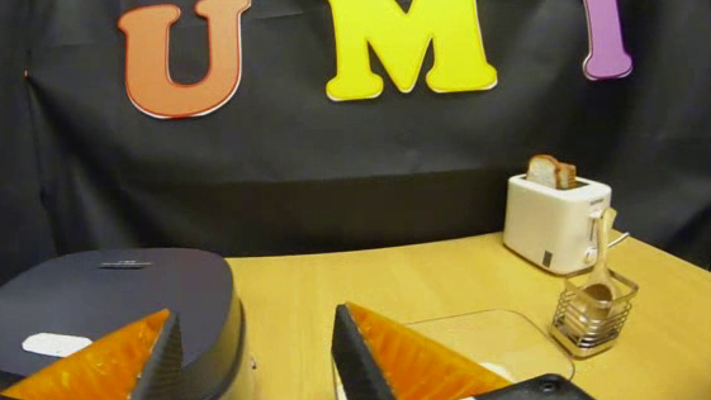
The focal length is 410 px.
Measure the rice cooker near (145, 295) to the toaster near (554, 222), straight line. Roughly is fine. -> The actual distance between the rice cooker near (145, 295) and the toaster near (554, 222) is close to 57 cm.
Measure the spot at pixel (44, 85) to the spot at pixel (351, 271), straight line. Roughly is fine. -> The actual distance between the spot at pixel (44, 85) and the spot at pixel (351, 271) is close to 80 cm.
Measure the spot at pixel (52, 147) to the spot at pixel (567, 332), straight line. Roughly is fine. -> The actual distance between the spot at pixel (52, 147) and the spot at pixel (567, 332) is close to 104 cm.
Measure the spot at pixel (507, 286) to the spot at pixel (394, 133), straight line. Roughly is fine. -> The actual distance between the spot at pixel (507, 286) and the spot at pixel (394, 133) is close to 37 cm.
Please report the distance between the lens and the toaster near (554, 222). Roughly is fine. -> The camera depth at the toaster near (554, 222) is 58 cm.
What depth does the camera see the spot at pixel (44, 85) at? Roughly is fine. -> The camera sees the spot at pixel (44, 85) at a depth of 66 cm.
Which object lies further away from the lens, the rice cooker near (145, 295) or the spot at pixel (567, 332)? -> Ranking the rice cooker near (145, 295) and the spot at pixel (567, 332) by depth, the farther comes out as the spot at pixel (567, 332).
